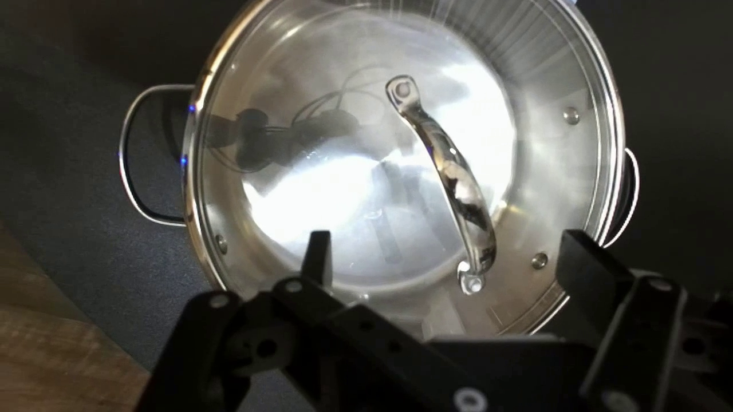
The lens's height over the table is 33.6 cm.
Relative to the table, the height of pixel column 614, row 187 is 11.6 cm.
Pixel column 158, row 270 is 0.0 cm above the table.
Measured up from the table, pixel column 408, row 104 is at 14.2 cm.
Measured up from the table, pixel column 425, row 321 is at 2.9 cm.
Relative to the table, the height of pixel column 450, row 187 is 16.5 cm.
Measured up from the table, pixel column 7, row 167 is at 0.0 cm.
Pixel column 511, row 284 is 7.0 cm above the table.
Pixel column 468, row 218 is 16.8 cm above the table.
